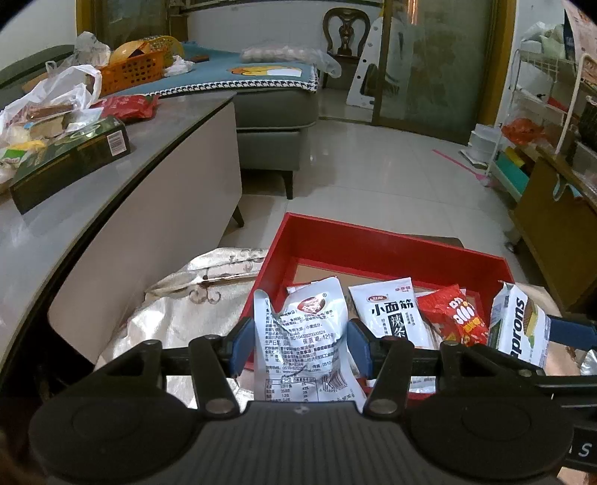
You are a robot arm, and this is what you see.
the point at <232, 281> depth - 33.1cm
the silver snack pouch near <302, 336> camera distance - 14.4cm
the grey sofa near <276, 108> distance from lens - 67.3cm
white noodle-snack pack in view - yes
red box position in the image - <377, 243>
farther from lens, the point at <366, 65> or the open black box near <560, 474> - can't see any open black box
